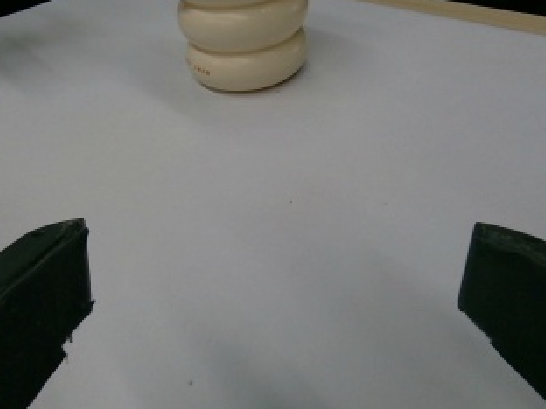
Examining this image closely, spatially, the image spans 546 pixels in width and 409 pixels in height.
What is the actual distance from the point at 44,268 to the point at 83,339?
122mm

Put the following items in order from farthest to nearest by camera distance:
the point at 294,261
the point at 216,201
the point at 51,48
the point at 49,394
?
the point at 51,48, the point at 216,201, the point at 294,261, the point at 49,394

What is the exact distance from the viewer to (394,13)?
15.43 inches

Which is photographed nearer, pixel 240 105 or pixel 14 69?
pixel 240 105

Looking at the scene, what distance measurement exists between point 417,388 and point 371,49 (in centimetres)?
28.5

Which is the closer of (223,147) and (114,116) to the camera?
(223,147)

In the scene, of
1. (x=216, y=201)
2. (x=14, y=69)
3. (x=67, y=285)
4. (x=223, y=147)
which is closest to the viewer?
(x=67, y=285)

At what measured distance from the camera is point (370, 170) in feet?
0.775

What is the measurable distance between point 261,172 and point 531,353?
0.178m

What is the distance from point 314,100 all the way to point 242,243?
0.470 ft

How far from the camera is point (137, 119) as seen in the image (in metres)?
0.291

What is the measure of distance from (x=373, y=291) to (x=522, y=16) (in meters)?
0.362

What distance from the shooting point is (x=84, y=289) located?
0.080 metres

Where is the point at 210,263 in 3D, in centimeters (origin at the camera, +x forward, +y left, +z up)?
(19.4, 3.2, -3.0)

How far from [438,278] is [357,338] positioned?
0.163 feet

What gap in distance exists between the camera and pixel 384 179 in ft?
0.754

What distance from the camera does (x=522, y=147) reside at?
24.3cm

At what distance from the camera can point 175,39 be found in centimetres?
39.0

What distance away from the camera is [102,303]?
18.0 cm

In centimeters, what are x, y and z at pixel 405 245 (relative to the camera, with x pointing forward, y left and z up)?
(19.6, -6.5, -2.1)

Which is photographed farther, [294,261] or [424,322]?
[294,261]

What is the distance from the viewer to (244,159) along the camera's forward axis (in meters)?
0.249

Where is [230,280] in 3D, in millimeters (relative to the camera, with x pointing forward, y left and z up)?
(186, 21, -37)
